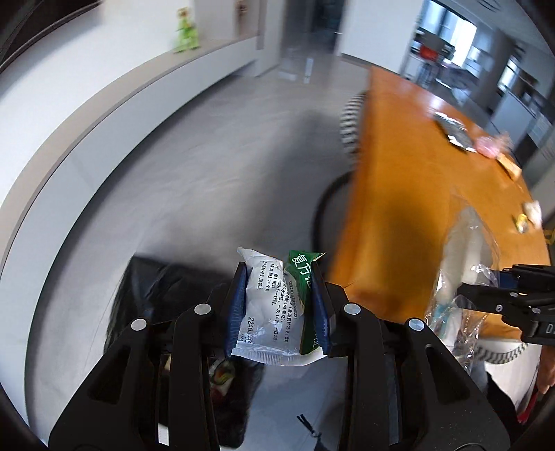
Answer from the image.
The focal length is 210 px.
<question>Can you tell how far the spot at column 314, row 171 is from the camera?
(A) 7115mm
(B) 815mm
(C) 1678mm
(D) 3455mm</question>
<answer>(B)</answer>
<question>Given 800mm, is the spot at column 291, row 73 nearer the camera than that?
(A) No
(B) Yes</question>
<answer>(A)</answer>
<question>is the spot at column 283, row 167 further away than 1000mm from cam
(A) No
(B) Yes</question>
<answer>(A)</answer>
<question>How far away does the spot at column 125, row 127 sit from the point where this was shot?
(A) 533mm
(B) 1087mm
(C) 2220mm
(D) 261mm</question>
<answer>(A)</answer>
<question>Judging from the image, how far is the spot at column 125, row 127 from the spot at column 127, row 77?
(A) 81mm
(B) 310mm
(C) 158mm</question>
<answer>(B)</answer>
